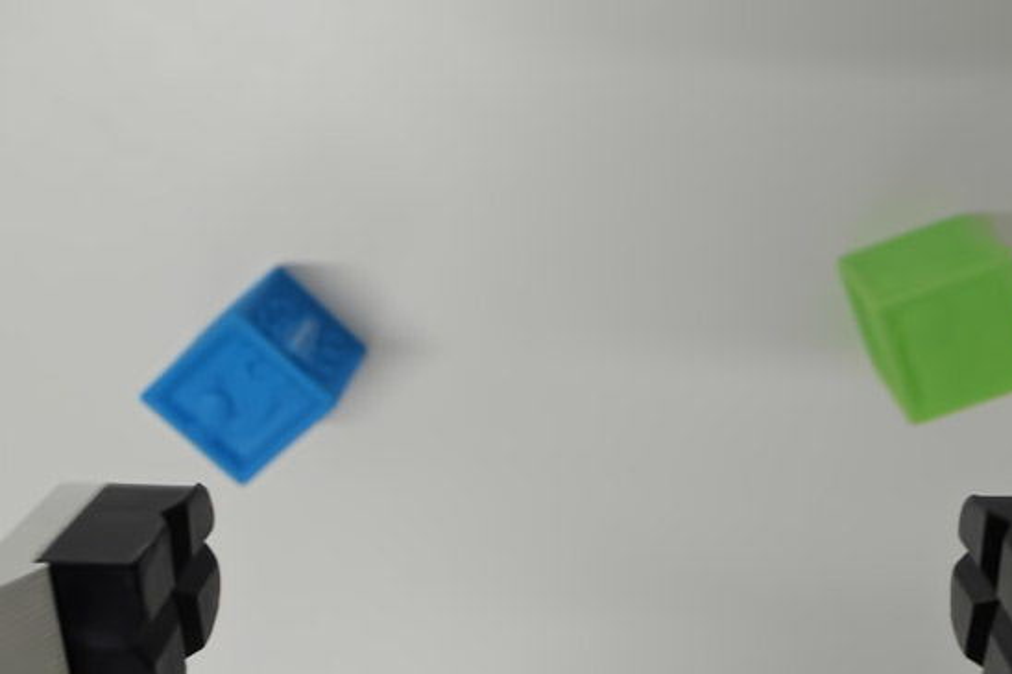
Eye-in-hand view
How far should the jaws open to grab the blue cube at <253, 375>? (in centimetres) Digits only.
7.4

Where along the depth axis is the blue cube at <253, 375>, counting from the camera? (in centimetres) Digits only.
36.3

